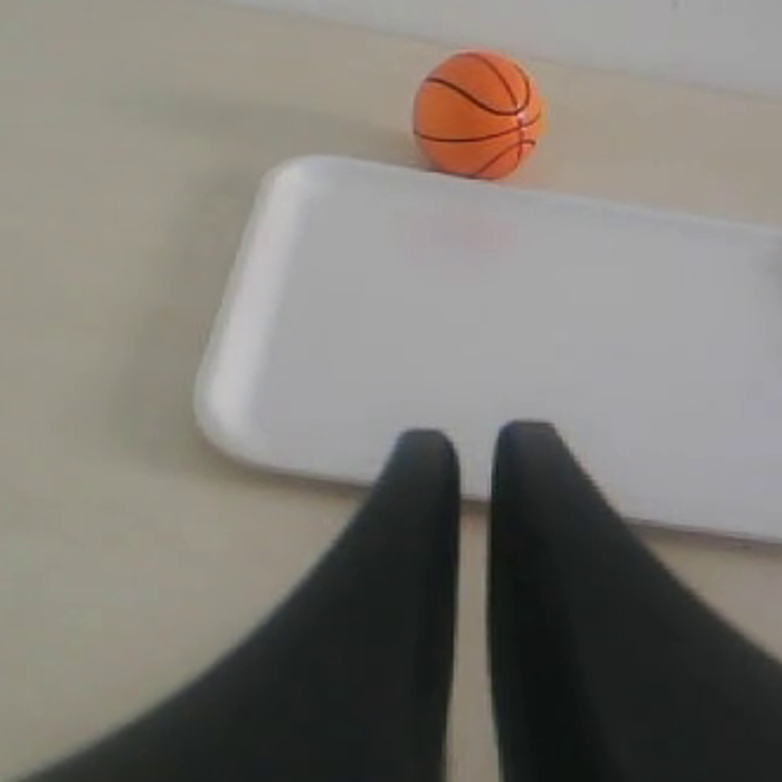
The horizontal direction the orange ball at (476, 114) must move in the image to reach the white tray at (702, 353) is right.
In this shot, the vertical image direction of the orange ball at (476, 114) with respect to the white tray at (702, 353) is up.
